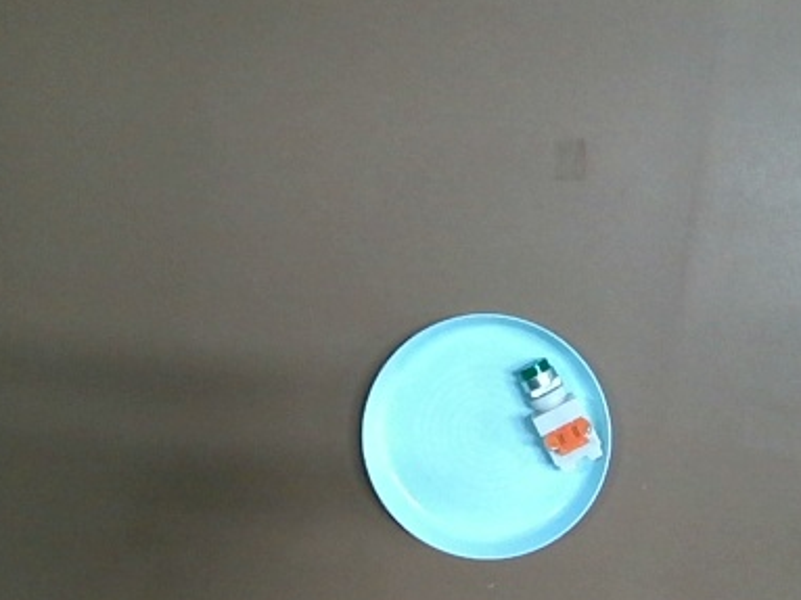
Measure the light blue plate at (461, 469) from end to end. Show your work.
Physical size ≈ 18.5 cm
Endpoints: (362, 436), (611, 436)
Size in pixels = 611 - 362 = 249 px
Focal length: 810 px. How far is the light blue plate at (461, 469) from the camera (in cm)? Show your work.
Distance = focal length · physical size / size in pixels = 810 · 18.5 / 249 = 60.2 cm
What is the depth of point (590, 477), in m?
0.60
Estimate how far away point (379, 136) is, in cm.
59.9
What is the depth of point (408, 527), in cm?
60.6
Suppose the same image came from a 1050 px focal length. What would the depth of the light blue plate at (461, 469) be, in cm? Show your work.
Distance = focal length · physical size / size in pixels = 1050 · 18.5 / 249 = 78.0 cm
